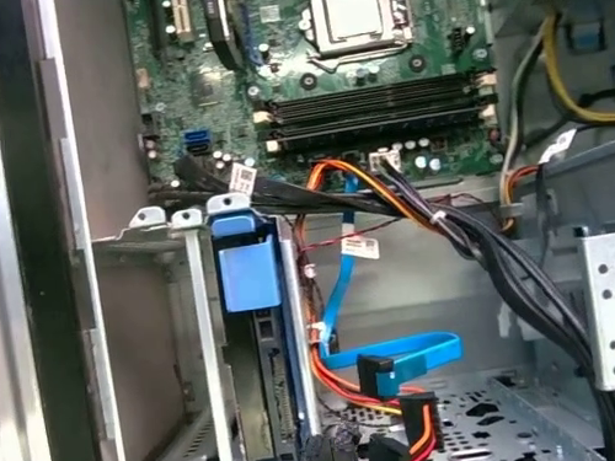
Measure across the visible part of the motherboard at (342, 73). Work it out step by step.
Real size ≈ 24.1 cm
Endpoints: (135, 75), (493, 72)
Apparent size = √((493 - 135)² + (75 - 72)²) = 358 px
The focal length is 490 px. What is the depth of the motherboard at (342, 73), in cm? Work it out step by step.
Distance = focal length × real size / apparent size = 490 × 24.1 / 358 = 33.0 cm
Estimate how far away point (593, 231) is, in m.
0.24
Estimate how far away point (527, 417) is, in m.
0.27
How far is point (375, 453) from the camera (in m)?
0.17
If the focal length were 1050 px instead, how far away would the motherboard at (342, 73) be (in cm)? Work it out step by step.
Distance = focal length × real size / apparent size = 1050 × 24.1 / 358 = 70.7 cm
